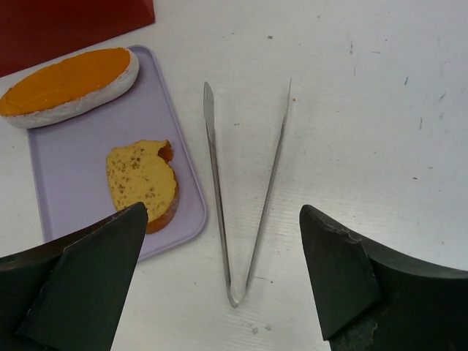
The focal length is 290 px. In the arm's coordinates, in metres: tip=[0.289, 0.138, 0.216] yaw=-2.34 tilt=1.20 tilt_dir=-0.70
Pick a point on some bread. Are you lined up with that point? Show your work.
Bread: pixel (66, 89)
Going straight down, the gripper lands at: (261, 244)
Offset right in the picture ~ -0.256 m
Offset up in the picture ~ 0.204 m
Picture right, in the arm's axes = (cos(yaw), sin(yaw)) = (cos(-2.34), sin(-2.34)) = (-0.696, -0.718)
Picture up, in the arm's axes = (-sin(yaw), cos(yaw)) = (0.718, -0.696)
Move = offset right * picture right + offset up * picture up = -0.256 * (-0.696, -0.718) + 0.204 * (0.718, -0.696) = (0.325, 0.042) m
Goal = tip + move = (0.289, 0.138) + (0.325, 0.042) = (0.614, 0.180) m
Length of the move = sqrt(0.325**2 + 0.042**2) = 0.328 m
Lined up (within 0.02 m)? 0.328 >= 0.02, so no
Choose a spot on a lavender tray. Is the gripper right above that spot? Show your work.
Lavender tray: pixel (70, 149)
Going straight down, the gripper lands at: (261, 244)
Offset right in the picture ~ -0.274 m
Offset up in the picture ~ 0.137 m
Picture right, in the arm's axes = (cos(yaw), sin(yaw)) = (cos(-2.34), sin(-2.34)) = (-0.696, -0.718)
Picture up, in the arm's axes = (-sin(yaw), cos(yaw)) = (0.718, -0.696)
Move = offset right * picture right + offset up * picture up = -0.274 * (-0.696, -0.718) + 0.137 * (0.718, -0.696) = (0.289, 0.101) m
Goal = tip + move = (0.289, 0.138) + (0.289, 0.101) = (0.578, 0.239) m
Length of the move = sqrt(0.289**2 + 0.101**2) = 0.306 m
Lined up (within 0.02 m)? 0.306 >= 0.02, so no
